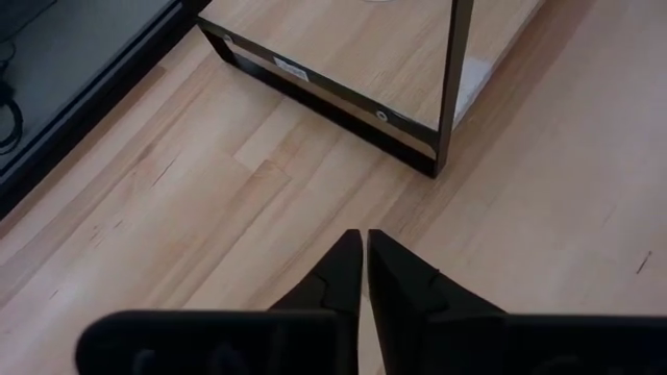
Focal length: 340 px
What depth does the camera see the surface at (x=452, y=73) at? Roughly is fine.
The surface at (x=452, y=73) sits about 5 inches away.
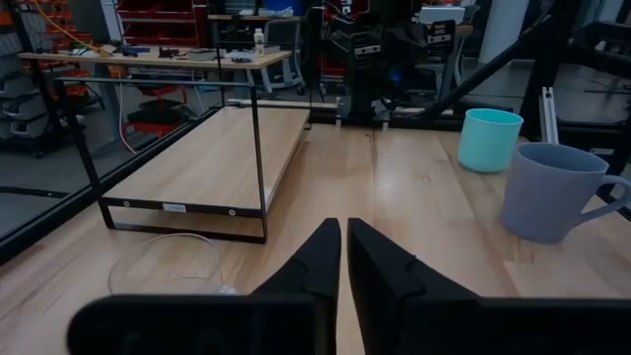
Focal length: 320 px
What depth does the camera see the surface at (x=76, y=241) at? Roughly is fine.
The surface at (x=76, y=241) sits about 15 inches away.
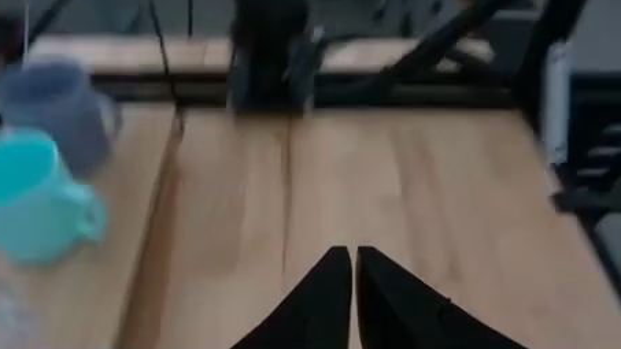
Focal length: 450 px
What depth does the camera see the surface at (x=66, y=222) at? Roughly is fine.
The surface at (x=66, y=222) sits about 15 inches away.
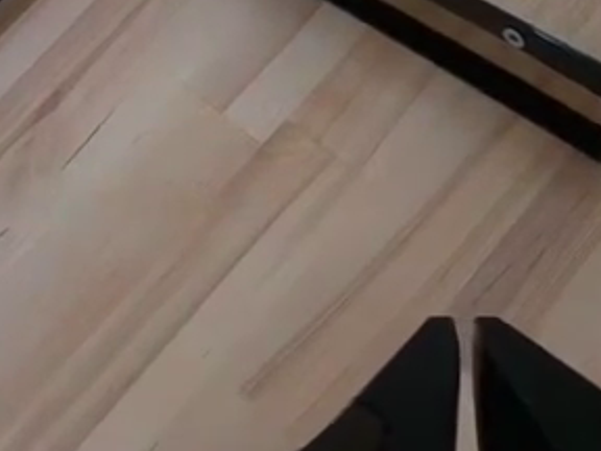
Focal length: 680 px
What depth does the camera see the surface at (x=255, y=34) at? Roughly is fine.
The surface at (x=255, y=34) sits about 11 inches away.
